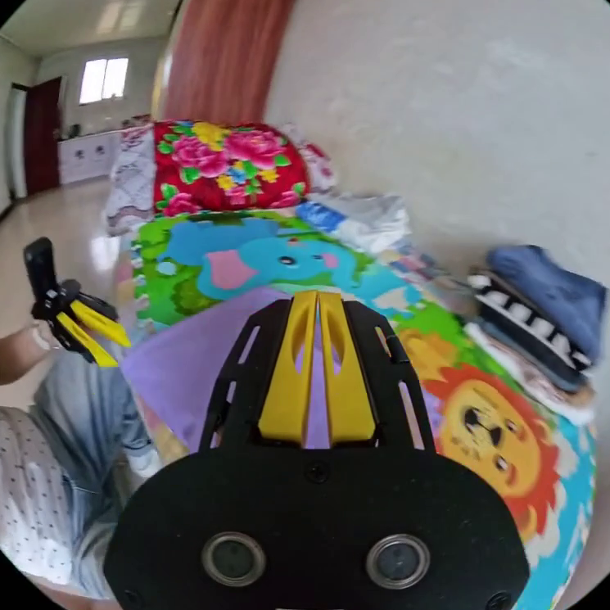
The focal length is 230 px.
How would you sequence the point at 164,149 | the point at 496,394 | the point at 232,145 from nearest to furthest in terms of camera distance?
1. the point at 496,394
2. the point at 164,149
3. the point at 232,145

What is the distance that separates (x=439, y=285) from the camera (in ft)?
3.056

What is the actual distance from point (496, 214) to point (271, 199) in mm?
1101

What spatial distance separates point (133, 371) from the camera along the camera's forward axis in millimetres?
321

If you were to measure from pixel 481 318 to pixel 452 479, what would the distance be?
2.622 ft

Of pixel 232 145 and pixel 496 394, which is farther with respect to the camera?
pixel 232 145

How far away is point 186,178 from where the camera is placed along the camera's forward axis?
2.725ft

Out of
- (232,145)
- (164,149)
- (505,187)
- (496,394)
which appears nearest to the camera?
(496,394)

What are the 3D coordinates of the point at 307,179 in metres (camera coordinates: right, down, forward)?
(0.009, -0.713, 1.205)

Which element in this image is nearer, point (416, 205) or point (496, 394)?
point (496, 394)

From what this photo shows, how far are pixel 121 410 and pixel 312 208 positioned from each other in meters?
1.136

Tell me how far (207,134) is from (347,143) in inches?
33.35

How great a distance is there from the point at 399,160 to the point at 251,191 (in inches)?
31.63

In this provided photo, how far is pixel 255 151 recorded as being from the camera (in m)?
1.087

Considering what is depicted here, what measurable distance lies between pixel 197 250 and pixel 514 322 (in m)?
1.030

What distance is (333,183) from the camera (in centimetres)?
140.1

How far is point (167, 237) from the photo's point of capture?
739 millimetres

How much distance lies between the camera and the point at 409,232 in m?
1.151

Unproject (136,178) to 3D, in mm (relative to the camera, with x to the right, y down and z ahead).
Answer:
(-702, -511, 718)

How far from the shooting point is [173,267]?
2.064ft

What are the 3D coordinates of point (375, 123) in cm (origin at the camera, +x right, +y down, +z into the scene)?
(39.5, -104.3, 104.3)

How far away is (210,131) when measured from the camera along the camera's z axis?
102.8 cm

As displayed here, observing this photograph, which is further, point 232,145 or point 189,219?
point 232,145
